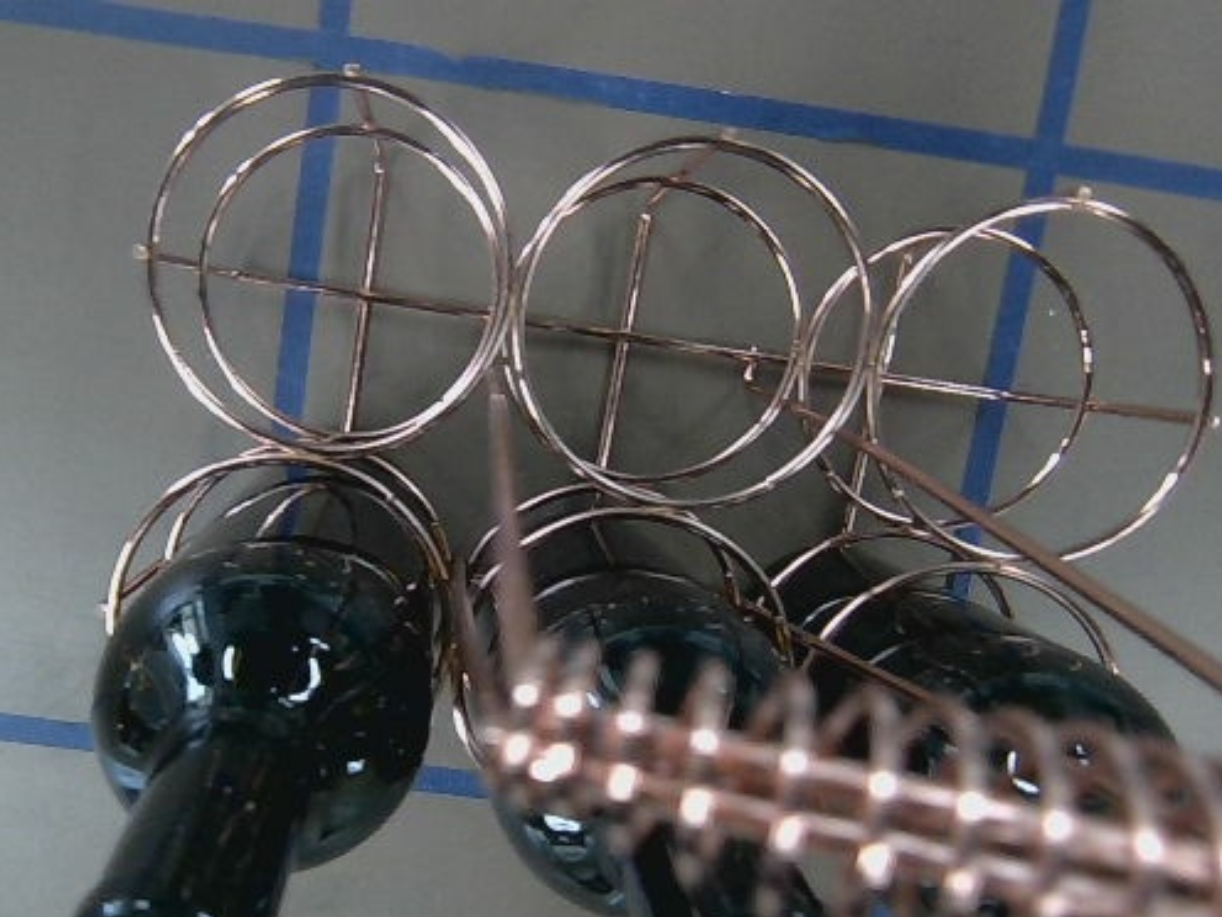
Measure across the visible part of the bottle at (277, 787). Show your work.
Real span ≈ 6.3 cm
Endpoints: (101, 760), (393, 806)
Span in the image = √((393 − 101)² + (806 − 760)²) = 296 px
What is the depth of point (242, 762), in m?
0.187
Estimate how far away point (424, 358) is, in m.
0.383
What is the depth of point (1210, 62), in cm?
37.0
